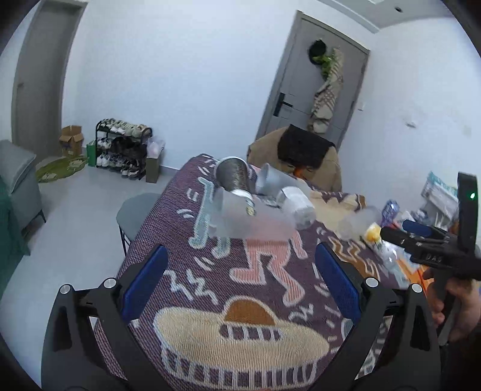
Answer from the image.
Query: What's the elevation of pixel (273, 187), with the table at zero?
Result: 4.1 centimetres
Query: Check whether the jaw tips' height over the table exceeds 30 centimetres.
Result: nope
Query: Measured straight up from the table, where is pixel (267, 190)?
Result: 2.4 centimetres
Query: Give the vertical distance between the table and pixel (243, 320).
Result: 0.0 centimetres
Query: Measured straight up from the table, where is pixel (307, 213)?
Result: 4.3 centimetres
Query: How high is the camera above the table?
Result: 23.1 centimetres
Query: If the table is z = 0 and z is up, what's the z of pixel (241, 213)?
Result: 6.5 centimetres
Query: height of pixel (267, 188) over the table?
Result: 3.0 centimetres
